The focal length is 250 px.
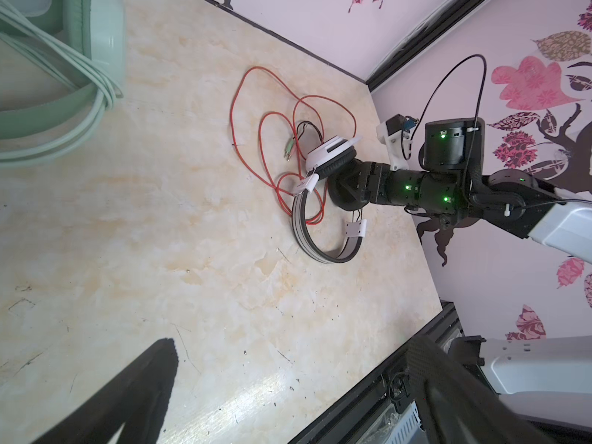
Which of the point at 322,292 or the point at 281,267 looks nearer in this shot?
the point at 281,267

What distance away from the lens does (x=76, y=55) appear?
0.726ft

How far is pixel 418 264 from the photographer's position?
706 millimetres

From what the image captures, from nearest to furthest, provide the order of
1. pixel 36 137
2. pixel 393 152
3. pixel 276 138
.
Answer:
pixel 36 137, pixel 393 152, pixel 276 138

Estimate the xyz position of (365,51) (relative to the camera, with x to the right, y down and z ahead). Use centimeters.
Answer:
(21.6, -50.1, 76.6)

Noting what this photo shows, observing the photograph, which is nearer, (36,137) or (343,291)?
(36,137)

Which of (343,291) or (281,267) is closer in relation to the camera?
(281,267)

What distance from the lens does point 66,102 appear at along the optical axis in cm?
22.8

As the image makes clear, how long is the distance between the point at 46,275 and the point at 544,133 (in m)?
0.933

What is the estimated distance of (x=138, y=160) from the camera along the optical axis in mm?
308

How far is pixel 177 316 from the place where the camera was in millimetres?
292

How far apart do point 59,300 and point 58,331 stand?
0.085 ft

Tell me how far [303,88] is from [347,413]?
24.25 inches

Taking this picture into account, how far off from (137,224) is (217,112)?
8.61 inches

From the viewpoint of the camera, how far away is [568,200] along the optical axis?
29.6 cm

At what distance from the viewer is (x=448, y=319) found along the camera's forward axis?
0.711 metres

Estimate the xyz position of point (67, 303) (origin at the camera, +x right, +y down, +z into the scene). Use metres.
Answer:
(-0.218, 0.072, 0.235)

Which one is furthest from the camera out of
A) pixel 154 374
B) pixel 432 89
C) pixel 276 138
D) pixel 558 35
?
pixel 432 89

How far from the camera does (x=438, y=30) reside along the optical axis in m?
0.719

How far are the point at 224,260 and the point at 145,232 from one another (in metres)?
0.103

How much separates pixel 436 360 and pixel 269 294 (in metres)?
0.317

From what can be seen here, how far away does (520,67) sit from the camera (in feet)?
2.016

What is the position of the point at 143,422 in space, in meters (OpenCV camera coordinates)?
(-0.047, 0.057, 0.077)
